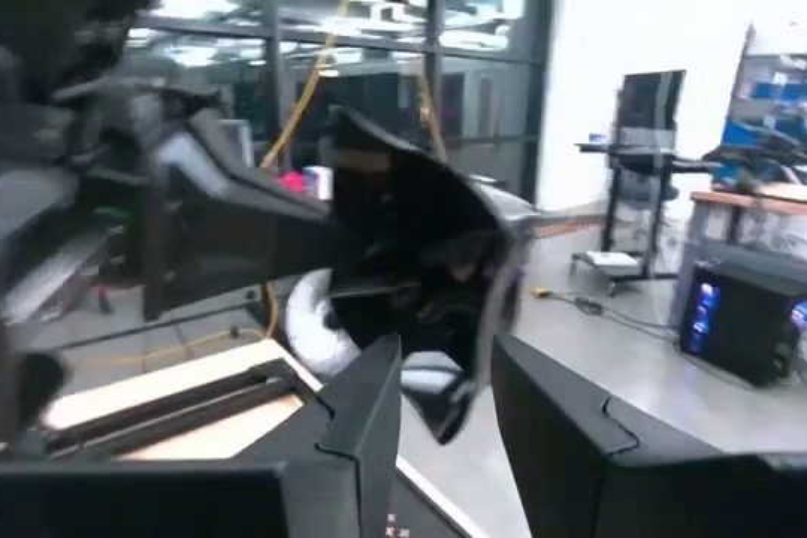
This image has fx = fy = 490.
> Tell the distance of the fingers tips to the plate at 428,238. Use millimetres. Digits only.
60
